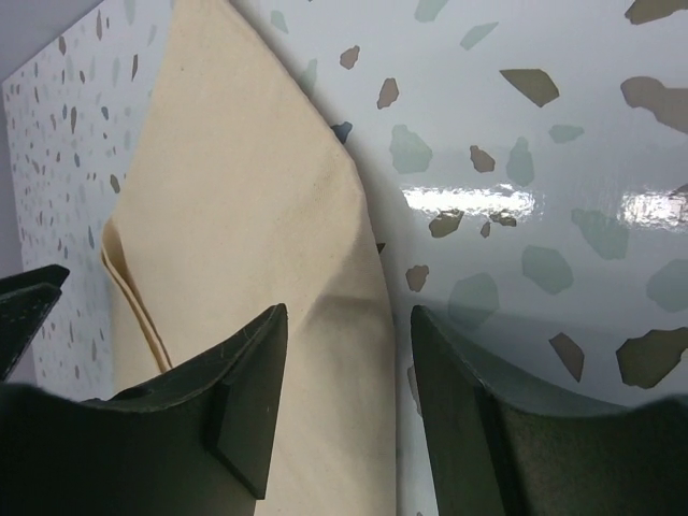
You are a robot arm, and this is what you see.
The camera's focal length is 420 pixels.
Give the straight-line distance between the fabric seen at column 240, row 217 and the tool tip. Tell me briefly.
Around 3.9 inches to the fabric.

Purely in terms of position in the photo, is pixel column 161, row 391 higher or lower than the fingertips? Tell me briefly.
In the photo, pixel column 161, row 391 appears lower than the fingertips.

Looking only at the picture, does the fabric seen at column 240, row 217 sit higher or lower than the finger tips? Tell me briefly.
In the picture, the fabric seen at column 240, row 217 appears higher than the finger tips.

